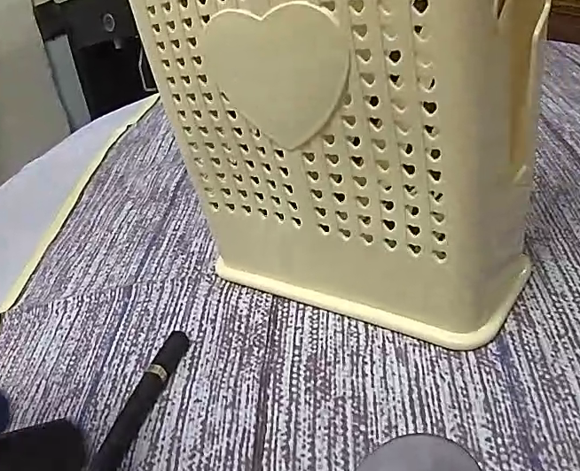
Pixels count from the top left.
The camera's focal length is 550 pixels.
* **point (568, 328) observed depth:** 6.9 inches
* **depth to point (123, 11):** 32.3 inches
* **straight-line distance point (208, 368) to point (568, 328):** 5.3 inches
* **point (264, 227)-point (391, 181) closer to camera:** Point (391, 181)
